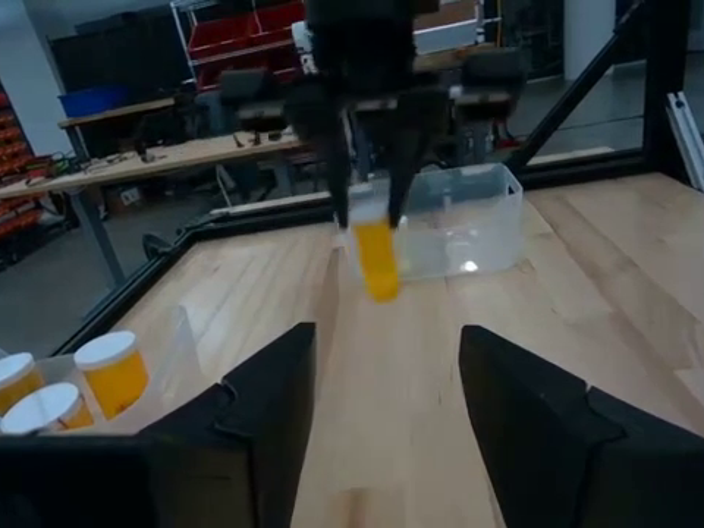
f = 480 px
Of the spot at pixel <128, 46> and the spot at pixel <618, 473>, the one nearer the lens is the spot at pixel <618, 473>.
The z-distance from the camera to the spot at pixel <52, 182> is 2420 millimetres.
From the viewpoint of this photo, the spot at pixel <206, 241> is 788 millimetres away.
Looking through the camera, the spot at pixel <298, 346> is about 90 millimetres away.
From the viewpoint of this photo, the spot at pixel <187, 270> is 680 millimetres away.
